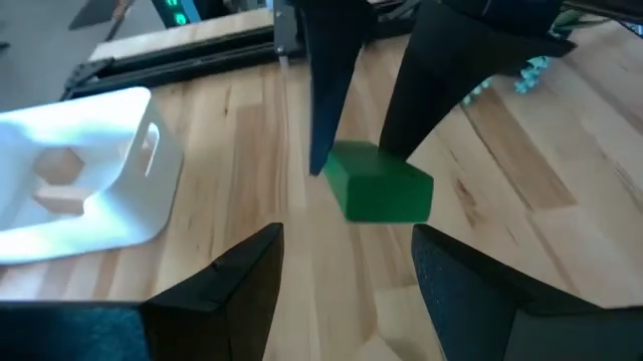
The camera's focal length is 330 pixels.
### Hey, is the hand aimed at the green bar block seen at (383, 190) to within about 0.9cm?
No.

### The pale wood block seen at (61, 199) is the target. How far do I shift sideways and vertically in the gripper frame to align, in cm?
26.2 to the left / 6.4 down

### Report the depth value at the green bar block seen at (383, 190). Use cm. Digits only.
10.7

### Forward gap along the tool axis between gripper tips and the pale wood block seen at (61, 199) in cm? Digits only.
18.8

